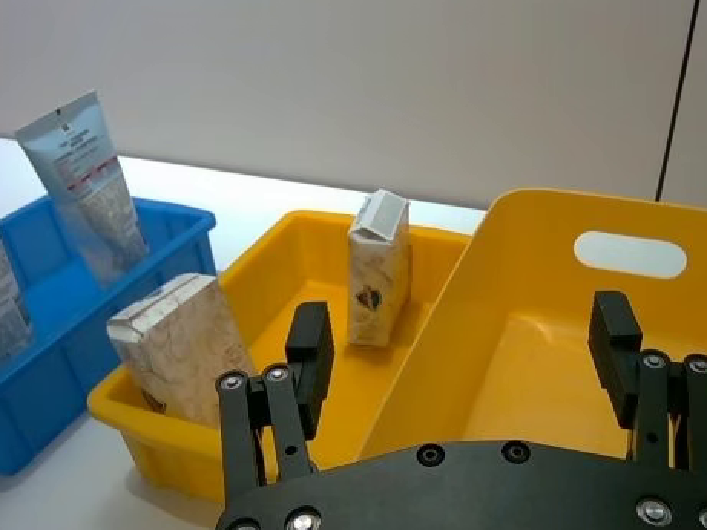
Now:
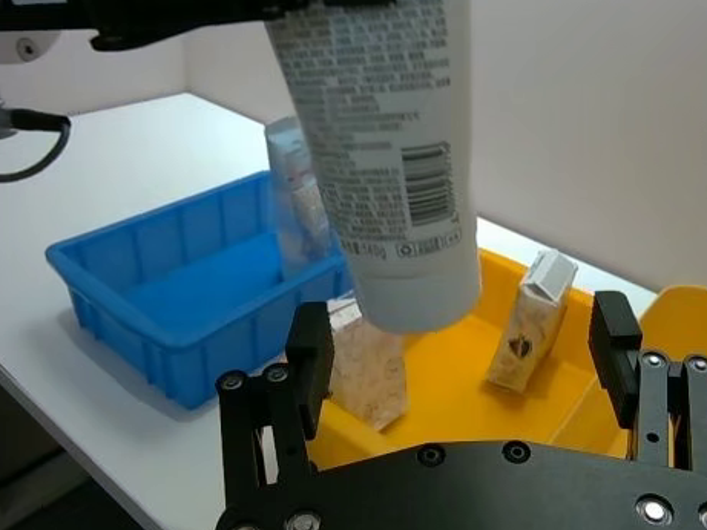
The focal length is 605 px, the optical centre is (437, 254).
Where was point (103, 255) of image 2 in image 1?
out of view
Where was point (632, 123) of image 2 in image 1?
[432, 47]
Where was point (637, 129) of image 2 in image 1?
[438, 53]
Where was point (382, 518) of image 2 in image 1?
on the gripper
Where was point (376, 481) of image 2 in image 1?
on the gripper
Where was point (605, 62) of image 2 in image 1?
out of view
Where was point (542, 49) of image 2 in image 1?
out of view
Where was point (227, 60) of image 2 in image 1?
out of view
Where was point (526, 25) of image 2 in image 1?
out of view
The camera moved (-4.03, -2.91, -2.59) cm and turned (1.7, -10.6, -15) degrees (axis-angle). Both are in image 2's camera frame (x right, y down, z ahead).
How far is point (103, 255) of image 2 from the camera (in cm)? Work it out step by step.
Same point in image 1: out of view, so can't triangulate
Estimated depth ≈ 51.8 cm
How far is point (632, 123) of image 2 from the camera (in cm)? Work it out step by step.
Same point in image 1: (432, 47)
Lens distortion: small
Without the rotation = (432, 47) rotated by (-1.7, 10.6, 15) degrees = (596, 83)
Disparity in y = 83 - 123 = -40 px
Pixels from centre = 83 - 254 = -171 px
Depth = (focal length · move down - pixels from centre · move ahead) / disparity = (605 · (-2.91) - (-171) · (-2.59)) / (-40) = (-1760.55 - 442.89) / (-40) = -2203.44 / (-40) = 55.1 cm
